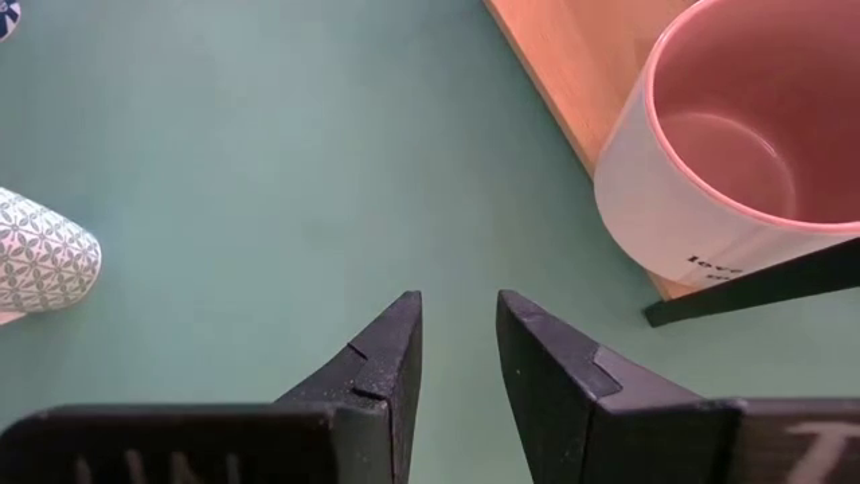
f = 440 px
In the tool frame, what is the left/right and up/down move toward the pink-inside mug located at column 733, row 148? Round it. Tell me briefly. Just 14 cm right and 2 cm up.
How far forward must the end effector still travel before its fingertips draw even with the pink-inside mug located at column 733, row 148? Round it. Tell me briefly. 12 cm ahead.
